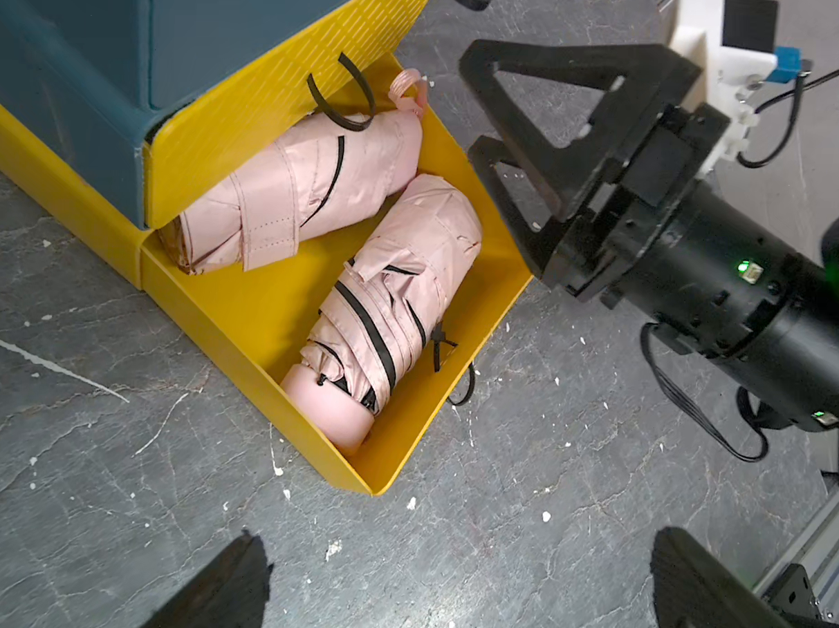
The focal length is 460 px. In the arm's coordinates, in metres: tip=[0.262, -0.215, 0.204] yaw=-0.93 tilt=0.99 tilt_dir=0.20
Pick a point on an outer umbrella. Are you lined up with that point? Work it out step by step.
Outer umbrella: pixel (401, 286)
Where the gripper would land if lowered vertically: (263, 526)
Gap right in the picture ~ 0.048 m
Gap up in the picture ~ 0.121 m
Picture right, in the arm's axes = (cos(yaw), sin(yaw)) = (cos(-0.93), sin(-0.93)) = (0.598, -0.802)
Picture up, in the arm's axes = (-sin(yaw), cos(yaw)) = (0.802, 0.598)
Move = gap right * picture right + gap up * picture up = 0.048 * (0.598, -0.802) + 0.121 * (0.802, 0.598) = (0.126, 0.034) m
Goal = tip + move = (0.262, -0.215) + (0.126, 0.034) = (0.388, -0.181) m
Length of the move = sqrt(0.126**2 + 0.034**2) = 0.131 m
Lined up (within 0.02 m)? 0.131 >= 0.02, so no
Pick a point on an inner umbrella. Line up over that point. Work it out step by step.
Inner umbrella: pixel (301, 193)
Where the gripper would land if lowered vertically: (263, 526)
Gap right in the picture ~ -0.018 m, after correcting for the viewing angle (in raw pixels, the point is right of the landing spot)
Gap up in the picture ~ 0.146 m
Picture right, in the arm's axes = (cos(yaw), sin(yaw)) = (cos(-0.93), sin(-0.93)) = (0.598, -0.802)
Picture up, in the arm's axes = (-sin(yaw), cos(yaw)) = (0.802, 0.598)
Move = gap right * picture right + gap up * picture up = -0.018 * (0.598, -0.802) + 0.146 * (0.802, 0.598) = (0.106, 0.102) m
Goal = tip + move = (0.262, -0.215) + (0.106, 0.102) = (0.368, -0.113) m
Length of the move = sqrt(0.106**2 + 0.102**2) = 0.147 m
Already lined up (within 0.02 m)? 0.147 >= 0.02, so no
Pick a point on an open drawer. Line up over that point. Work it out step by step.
Open drawer: pixel (452, 366)
Where the gripper would land if lowered vertically: (263, 526)
Gap right in the picture ~ 0.083 m
Gap up in the picture ~ 0.081 m
Picture right, in the arm's axes = (cos(yaw), sin(yaw)) = (cos(-0.93), sin(-0.93)) = (0.598, -0.802)
Picture up, in the arm's axes = (-sin(yaw), cos(yaw)) = (0.802, 0.598)
Move = gap right * picture right + gap up * picture up = 0.083 * (0.598, -0.802) + 0.081 * (0.802, 0.598) = (0.115, -0.018) m
Goal = tip + move = (0.262, -0.215) + (0.115, -0.018) = (0.377, -0.233) m
Length of the move = sqrt(0.115**2 + (-0.018)**2) = 0.116 m
Already lined up (within 0.02 m)? 0.116 >= 0.02, so no
